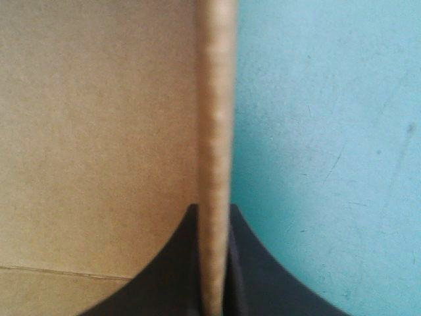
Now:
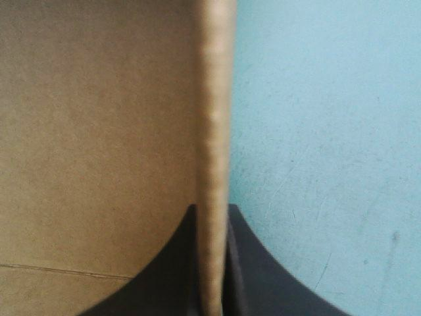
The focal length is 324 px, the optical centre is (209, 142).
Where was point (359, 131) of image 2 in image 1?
[381, 22]
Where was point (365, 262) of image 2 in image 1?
[378, 152]
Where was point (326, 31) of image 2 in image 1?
out of view
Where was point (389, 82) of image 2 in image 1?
out of view
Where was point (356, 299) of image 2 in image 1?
[367, 186]
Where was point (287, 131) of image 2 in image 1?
[304, 28]
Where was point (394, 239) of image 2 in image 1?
[409, 130]
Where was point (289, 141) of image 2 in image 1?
[306, 38]
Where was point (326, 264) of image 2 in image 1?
[338, 156]
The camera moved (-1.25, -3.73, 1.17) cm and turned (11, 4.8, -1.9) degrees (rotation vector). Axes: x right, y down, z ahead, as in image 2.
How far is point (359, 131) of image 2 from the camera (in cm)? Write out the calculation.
In image 1: (381, 22)
Lens distortion: small
Corrected for the turn = (381, 22) rotated by (-11, -4.8, 1.9) degrees = (343, 97)
Shift in y = 97 - 131 = -34 px
Pixels from centre = 97 - 142 = -45 px
Depth = (focal length * move down - pixels from centre * move ahead) / shift = (324 * (-3.73) - (-45) * 1.17) / (-34) = (-1208.52 - (-52.65)) / (-34) = -1155.87 / (-34) = 34.0 cm
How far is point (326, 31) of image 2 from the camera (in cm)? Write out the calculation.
In image 1: out of view, so can't triangulate
Depth ~ 38.6 cm
